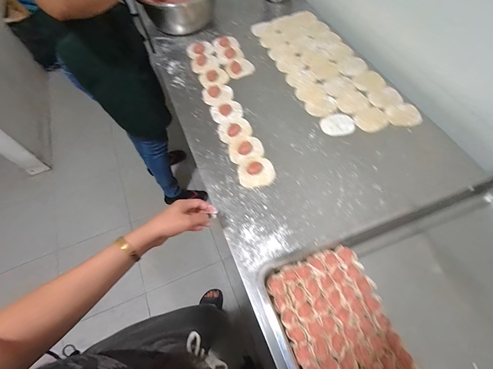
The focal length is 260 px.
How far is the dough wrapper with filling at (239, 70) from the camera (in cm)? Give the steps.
Edge pixels: (224, 68), (255, 68)
Real size ~ 9.5 cm
Size in pixels = 255 - 224 = 31 px
Depth = focal length * real size / size in pixels = 260 * 9.5 / 31 = 79.7 cm
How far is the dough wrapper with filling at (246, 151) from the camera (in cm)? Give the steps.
Edge pixels: (229, 156), (262, 145)
Real size ~ 9.0 cm
Size in pixels = sqrt((262 - 229)**2 + (156 - 145)**2) = 35 px
Depth = focal length * real size / size in pixels = 260 * 9.0 / 35 = 66.9 cm
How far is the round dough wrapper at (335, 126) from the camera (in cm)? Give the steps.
Edge pixels: (320, 128), (354, 122)
Real size ~ 9.1 cm
Size in pixels = sqrt((354 - 320)**2 + (128 - 122)**2) = 35 px
Depth = focal length * real size / size in pixels = 260 * 9.1 / 35 = 67.6 cm
